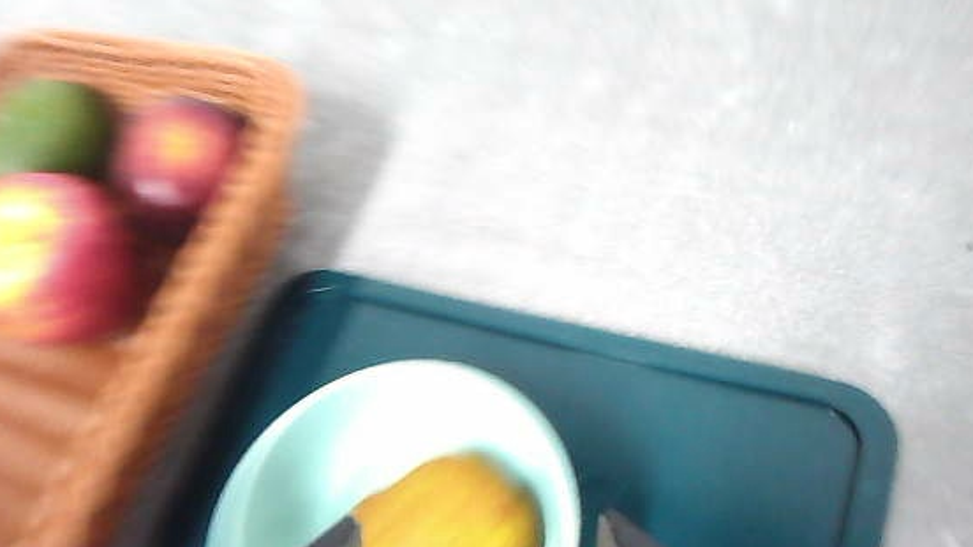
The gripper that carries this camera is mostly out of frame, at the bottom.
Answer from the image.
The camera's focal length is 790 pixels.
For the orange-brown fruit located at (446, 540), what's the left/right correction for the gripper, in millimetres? 10 millimetres left
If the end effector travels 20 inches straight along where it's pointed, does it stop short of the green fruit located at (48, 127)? no
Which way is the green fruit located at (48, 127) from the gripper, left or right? left
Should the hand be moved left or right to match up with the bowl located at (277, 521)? left
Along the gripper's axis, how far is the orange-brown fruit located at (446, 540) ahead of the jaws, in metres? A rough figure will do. 0.12 metres
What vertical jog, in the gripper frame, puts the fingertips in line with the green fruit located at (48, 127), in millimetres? 35 millimetres up
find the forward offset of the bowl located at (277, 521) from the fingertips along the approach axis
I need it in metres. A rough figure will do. 0.14 metres
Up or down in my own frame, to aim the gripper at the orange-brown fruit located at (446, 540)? down
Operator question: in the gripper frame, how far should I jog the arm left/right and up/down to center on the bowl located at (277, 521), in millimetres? 72 millimetres left, then 89 millimetres down
